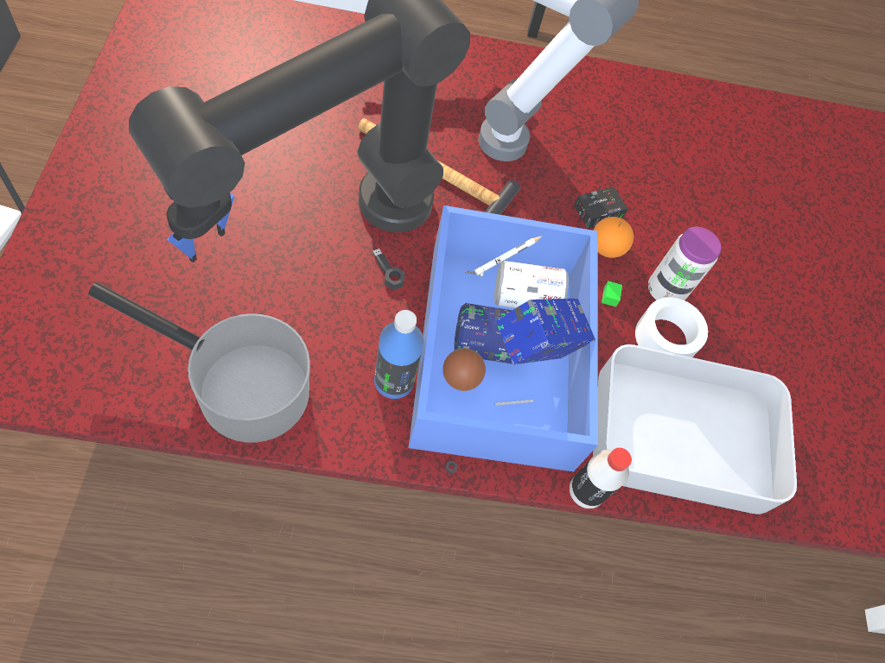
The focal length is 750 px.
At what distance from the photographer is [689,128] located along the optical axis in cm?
157.2

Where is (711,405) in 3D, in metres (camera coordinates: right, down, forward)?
(0.450, 0.124, 1.255)

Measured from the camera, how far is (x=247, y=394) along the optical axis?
115.0 cm

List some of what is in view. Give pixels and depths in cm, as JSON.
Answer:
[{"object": "plug", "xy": [382, 260], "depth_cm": 129.7}]

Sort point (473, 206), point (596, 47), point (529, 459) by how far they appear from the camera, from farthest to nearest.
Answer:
point (596, 47)
point (473, 206)
point (529, 459)

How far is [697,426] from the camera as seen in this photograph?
123.2 cm

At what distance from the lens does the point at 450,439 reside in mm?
1102

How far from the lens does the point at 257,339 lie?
117.6 centimetres

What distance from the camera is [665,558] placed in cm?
173.9

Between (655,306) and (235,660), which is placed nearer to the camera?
(655,306)

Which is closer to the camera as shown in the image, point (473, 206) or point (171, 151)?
point (171, 151)

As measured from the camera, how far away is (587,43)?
115.0 cm

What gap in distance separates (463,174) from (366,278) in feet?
1.00

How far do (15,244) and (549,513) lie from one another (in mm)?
1223

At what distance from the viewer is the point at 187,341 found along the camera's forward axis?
42.52 inches

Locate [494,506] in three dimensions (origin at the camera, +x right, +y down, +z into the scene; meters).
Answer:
(0.122, 0.407, 1.743)

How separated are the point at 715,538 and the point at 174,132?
1499 millimetres

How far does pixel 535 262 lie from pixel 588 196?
0.617ft
